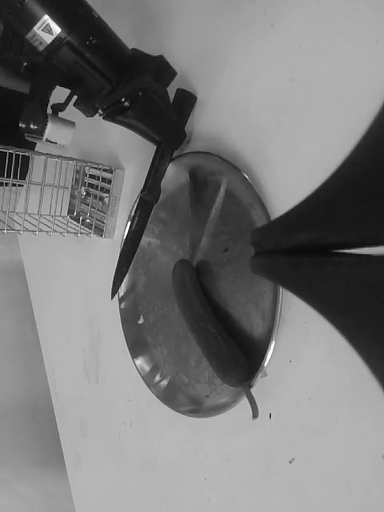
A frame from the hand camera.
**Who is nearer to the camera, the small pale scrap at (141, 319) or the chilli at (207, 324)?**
The chilli

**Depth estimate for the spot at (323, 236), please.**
Roughly 78 millimeters

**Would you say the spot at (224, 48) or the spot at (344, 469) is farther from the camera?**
The spot at (224, 48)

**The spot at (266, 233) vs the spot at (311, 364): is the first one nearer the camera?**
Yes

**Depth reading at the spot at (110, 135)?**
Roughly 582 millimeters

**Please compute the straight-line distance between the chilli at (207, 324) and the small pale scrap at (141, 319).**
Roughly 124 millimeters

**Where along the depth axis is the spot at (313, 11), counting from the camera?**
Roughly 292 millimeters

